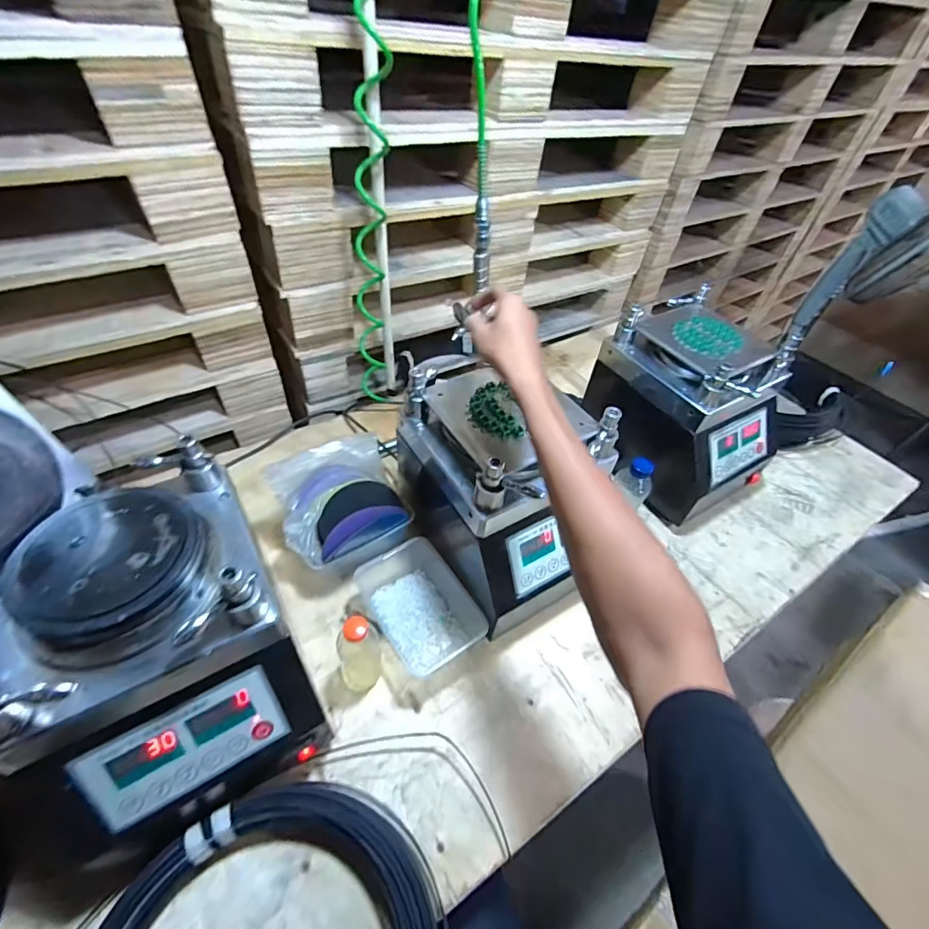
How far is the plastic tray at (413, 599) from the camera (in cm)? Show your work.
Endpoints: (384, 553), (455, 657)
Real span ≈ 18.1 cm
Span in the image = √((455 - 384)² + (657 - 553)²) = 126 px
Focal length ≈ 450 px
Distance = focal length × real span / span in the image = 450 × 18.1 / 126 = 64.6 cm
